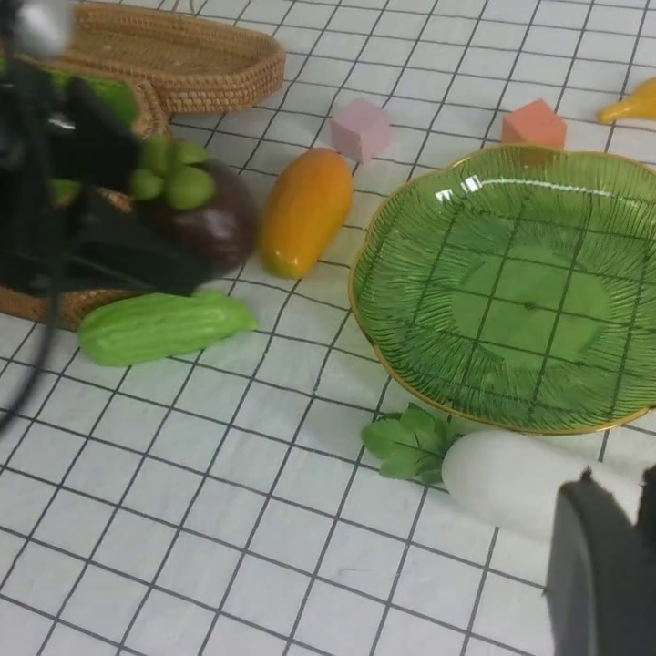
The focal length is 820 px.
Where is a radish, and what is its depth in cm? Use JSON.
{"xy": [501, 470], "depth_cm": 47.8}
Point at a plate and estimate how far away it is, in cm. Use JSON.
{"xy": [541, 276], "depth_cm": 61.0}
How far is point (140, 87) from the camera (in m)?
0.62
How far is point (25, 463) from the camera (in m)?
0.59
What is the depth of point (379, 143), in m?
0.70
